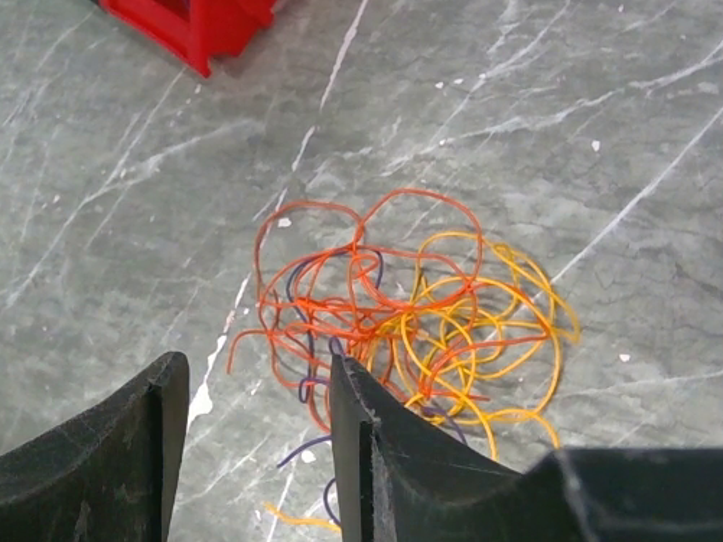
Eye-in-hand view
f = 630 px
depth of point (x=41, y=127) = 19 inches.
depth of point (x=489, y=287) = 13 inches.
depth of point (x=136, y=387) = 4 inches.
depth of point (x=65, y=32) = 20 inches.
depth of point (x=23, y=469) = 3 inches.
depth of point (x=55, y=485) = 3 inches.
